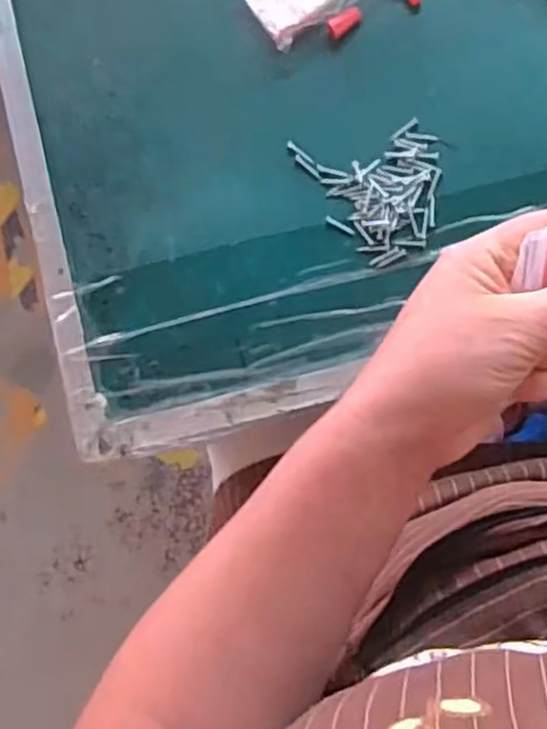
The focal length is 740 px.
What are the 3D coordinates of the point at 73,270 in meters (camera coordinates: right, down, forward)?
(-0.135, -0.065, 0.519)

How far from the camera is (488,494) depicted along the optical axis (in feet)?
1.38

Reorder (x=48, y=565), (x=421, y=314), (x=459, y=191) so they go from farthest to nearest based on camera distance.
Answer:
1. (x=48, y=565)
2. (x=459, y=191)
3. (x=421, y=314)

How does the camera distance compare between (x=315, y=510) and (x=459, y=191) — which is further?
(x=459, y=191)

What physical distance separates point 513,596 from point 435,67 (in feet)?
1.07

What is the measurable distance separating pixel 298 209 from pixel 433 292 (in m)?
0.20

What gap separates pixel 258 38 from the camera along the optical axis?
48.6cm

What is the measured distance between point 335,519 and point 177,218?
265 millimetres

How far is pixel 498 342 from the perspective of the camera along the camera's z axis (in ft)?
0.91

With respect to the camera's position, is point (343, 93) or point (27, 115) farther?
point (27, 115)

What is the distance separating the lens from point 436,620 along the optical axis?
343 mm

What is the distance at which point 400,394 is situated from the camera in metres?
0.29

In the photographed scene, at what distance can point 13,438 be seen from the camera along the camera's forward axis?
134.2 centimetres

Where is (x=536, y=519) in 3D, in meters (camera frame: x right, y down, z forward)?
(0.130, 0.076, 0.358)

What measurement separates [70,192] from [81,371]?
0.404 feet

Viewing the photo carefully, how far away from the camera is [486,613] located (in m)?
0.33

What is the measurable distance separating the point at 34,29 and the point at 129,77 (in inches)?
3.25

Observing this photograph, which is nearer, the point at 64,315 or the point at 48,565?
the point at 64,315

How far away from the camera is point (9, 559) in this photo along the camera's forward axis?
1.35 metres

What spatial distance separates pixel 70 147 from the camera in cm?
52.5

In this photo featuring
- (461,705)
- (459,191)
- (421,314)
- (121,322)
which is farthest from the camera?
(121,322)

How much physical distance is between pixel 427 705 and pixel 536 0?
16.66 inches

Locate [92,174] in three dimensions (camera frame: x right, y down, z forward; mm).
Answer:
(-122, -130, 516)
